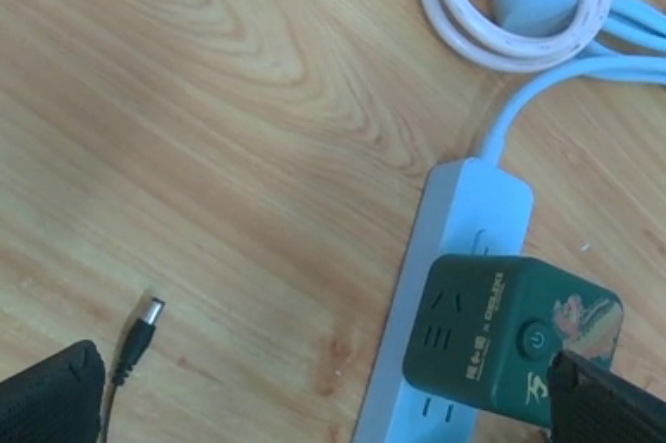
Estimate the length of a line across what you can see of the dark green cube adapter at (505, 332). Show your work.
True span ≈ 7.5 cm
Endpoints: (418, 308), (610, 363)
Span in pixels = √((610 - 418)² + (363 - 308)²) = 200 px
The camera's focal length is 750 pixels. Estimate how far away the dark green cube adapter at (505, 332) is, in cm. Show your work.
Distance from the camera = focal length · true span / span in pixels = 750 · 7.5 / 200 = 28.1 cm
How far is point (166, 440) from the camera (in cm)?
28.7
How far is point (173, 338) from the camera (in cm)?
28.8
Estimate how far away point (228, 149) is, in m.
0.30
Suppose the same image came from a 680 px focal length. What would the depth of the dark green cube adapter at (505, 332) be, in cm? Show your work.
Distance from the camera = focal length · true span / span in pixels = 680 · 7.5 / 200 = 25.5 cm
